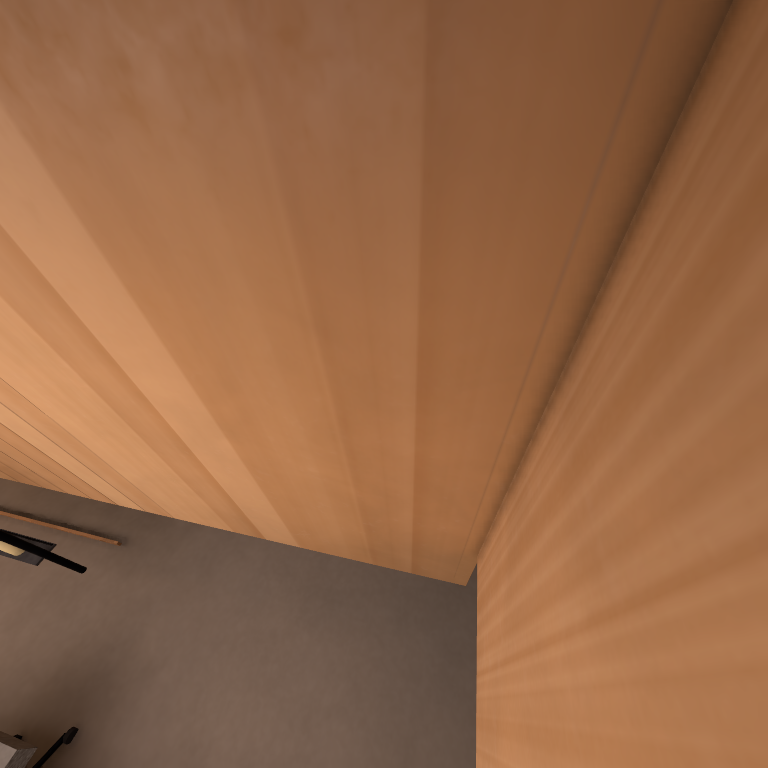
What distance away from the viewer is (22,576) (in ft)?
8.531

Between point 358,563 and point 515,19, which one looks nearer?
point 515,19

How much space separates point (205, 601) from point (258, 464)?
2264 millimetres

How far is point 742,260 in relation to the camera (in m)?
0.199

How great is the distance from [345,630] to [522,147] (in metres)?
2.806

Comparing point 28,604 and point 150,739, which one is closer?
point 150,739

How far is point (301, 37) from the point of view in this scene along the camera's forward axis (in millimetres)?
295

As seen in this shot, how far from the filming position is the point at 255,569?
254.4 centimetres

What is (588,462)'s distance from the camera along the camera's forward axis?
0.370 metres

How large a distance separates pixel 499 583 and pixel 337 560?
2.183 meters

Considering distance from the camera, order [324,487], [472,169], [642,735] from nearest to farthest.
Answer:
1. [642,735]
2. [472,169]
3. [324,487]

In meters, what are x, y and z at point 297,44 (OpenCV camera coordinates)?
(-0.083, -0.327, 0.299)

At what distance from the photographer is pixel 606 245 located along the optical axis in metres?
0.357

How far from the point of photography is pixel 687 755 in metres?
0.198

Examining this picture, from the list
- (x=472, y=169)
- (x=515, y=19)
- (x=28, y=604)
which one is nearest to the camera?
(x=515, y=19)

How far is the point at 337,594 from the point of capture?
2.388 meters

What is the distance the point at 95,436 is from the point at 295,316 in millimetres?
1076

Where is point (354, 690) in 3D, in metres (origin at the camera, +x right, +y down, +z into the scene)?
(-0.191, 1.980, 2.002)

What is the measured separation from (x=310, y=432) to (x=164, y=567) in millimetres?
2839

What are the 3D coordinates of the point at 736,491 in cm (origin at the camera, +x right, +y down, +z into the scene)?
(21.1, 6.4, 18.6)

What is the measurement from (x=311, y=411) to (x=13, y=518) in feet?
13.992

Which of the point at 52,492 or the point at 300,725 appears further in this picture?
the point at 52,492

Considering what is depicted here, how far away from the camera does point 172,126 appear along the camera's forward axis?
1.215ft
